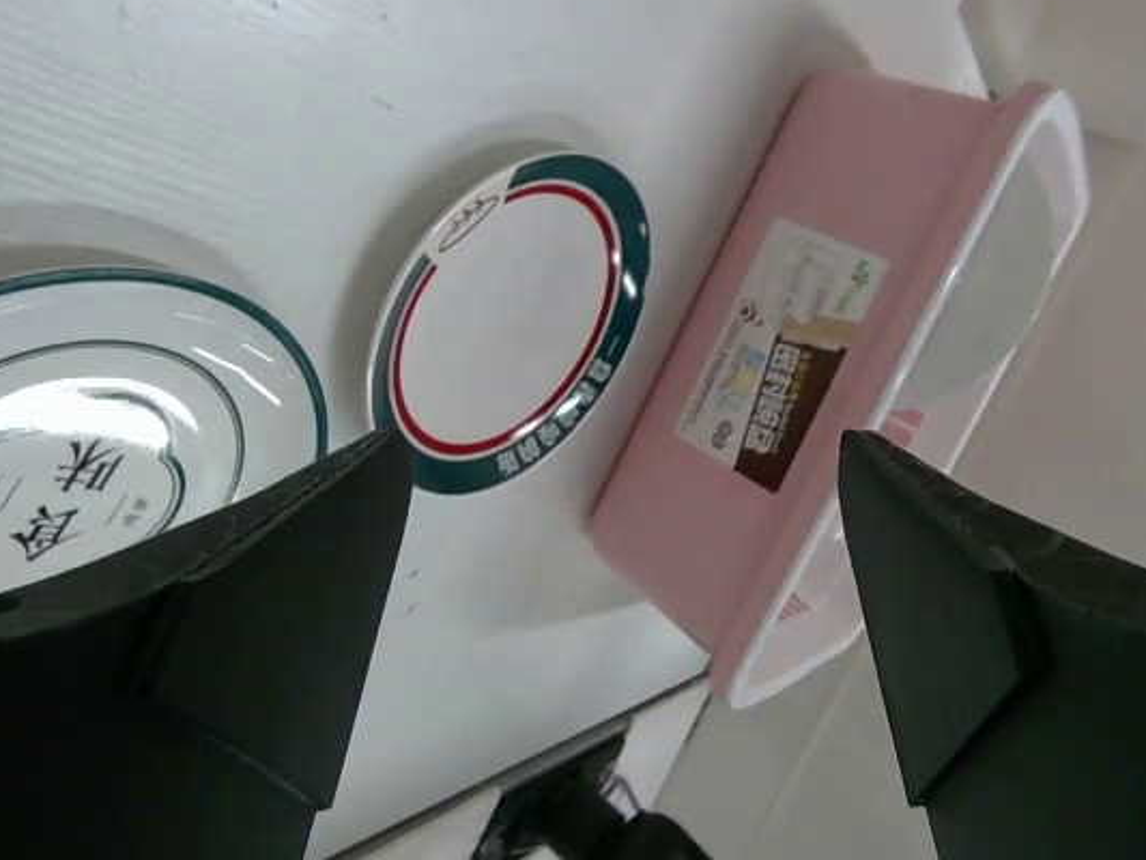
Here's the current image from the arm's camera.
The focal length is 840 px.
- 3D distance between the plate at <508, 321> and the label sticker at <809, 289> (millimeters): 186
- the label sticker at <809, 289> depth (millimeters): 495
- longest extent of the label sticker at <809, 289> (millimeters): 148
